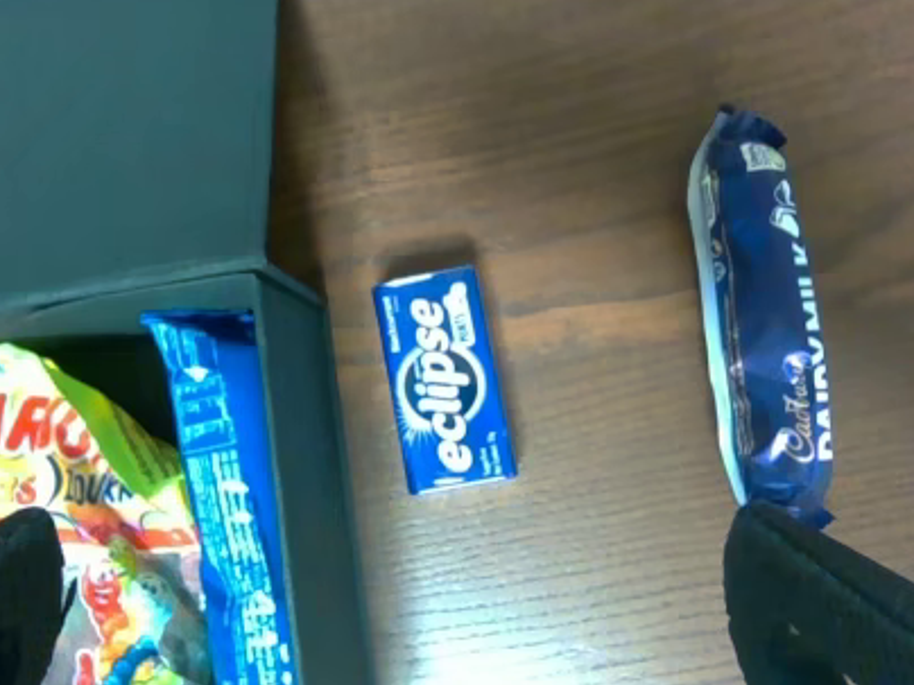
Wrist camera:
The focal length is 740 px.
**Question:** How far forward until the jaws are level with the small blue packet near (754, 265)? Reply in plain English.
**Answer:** Projected onto the approach axis, the distance from the fingertips to the small blue packet near (754, 265) comes to 15.9 centimeters.

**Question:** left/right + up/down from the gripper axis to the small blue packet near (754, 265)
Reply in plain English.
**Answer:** Aligning the claw with the small blue packet near (754, 265) in the tool frame takes 12.5 centimeters to the right and 2.2 centimeters down.

